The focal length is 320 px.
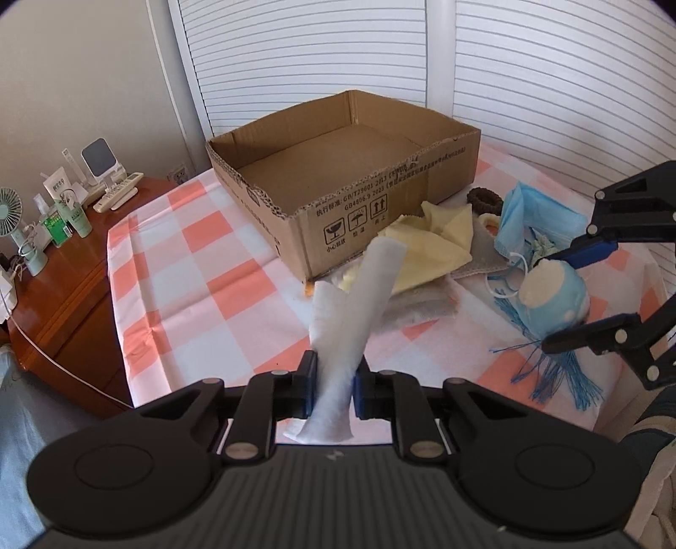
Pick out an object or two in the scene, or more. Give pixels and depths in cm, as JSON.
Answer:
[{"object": "empty cardboard box", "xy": [338, 178], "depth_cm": 36.3}, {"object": "checked tabletop", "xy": [203, 262], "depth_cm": 31.7}, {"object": "white cloth", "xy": [350, 325], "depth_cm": 13.1}]

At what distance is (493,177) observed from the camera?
363 mm

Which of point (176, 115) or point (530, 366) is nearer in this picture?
point (530, 366)

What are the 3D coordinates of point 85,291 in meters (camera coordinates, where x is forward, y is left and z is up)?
(0.412, 0.425, -0.013)

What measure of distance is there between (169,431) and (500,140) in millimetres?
619

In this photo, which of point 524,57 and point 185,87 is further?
point 185,87

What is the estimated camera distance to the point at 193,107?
855 millimetres

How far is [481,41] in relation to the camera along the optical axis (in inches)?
14.15

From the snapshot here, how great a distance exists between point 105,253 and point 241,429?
551 mm

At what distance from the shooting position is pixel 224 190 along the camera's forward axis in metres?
0.406

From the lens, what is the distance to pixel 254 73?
67.3 centimetres

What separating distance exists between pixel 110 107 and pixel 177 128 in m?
0.267

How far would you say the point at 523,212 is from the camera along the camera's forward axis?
257 millimetres

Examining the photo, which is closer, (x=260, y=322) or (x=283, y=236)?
(x=283, y=236)

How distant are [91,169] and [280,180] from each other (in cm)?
48.0

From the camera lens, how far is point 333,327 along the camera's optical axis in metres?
0.144

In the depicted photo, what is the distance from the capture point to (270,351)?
0.800ft

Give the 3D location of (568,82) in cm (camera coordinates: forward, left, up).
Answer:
(32.1, -38.1, 32.8)
